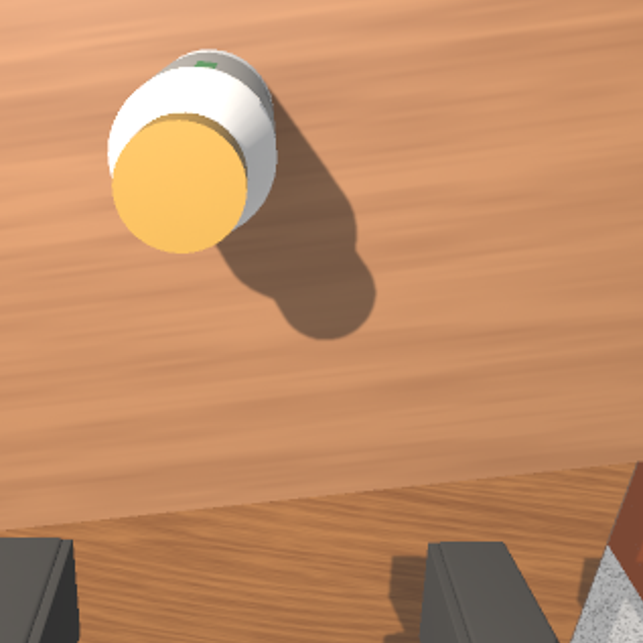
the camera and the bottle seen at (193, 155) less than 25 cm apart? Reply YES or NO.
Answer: YES
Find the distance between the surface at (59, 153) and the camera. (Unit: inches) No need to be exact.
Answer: 12 in
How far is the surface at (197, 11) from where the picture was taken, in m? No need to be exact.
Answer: 0.29 m
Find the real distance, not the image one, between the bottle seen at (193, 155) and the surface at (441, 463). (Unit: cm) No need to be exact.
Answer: 21 cm
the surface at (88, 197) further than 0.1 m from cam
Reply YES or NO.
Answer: YES
